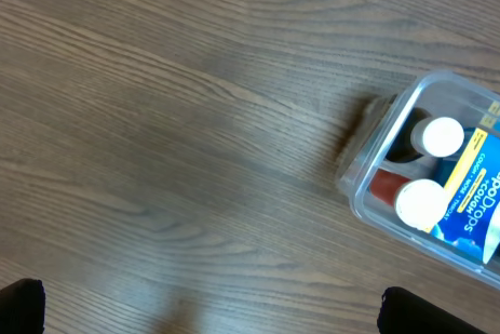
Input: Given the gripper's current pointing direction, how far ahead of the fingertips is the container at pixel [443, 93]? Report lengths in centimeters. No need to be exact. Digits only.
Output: 22
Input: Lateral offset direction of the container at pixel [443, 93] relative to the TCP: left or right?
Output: right
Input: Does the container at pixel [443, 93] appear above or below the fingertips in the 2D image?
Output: above
